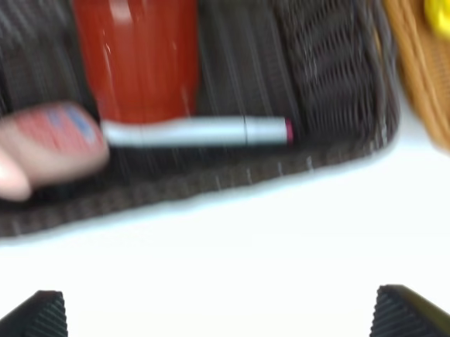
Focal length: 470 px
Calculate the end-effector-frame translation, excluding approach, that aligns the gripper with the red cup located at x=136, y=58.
46 mm to the left; 35 mm up

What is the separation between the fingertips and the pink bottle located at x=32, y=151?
Around 212 mm

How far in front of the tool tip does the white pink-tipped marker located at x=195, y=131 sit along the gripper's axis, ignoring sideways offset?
Around 243 mm

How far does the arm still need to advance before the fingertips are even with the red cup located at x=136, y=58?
Around 204 mm

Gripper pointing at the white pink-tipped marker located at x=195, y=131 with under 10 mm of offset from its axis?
No

